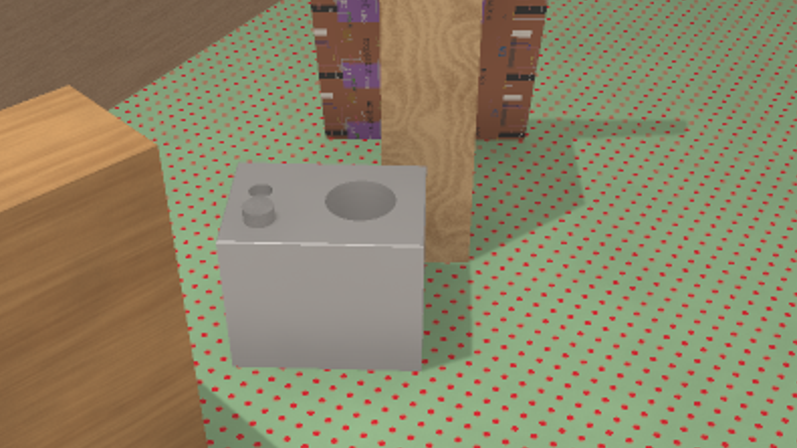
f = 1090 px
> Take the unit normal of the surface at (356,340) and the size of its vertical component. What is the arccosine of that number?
~90 degrees
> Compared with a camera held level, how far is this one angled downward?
~35 degrees
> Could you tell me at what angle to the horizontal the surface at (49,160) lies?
~0 degrees
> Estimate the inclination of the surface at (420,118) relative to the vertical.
~0 degrees
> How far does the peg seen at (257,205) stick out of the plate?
~7 mm
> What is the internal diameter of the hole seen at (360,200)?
~33 mm
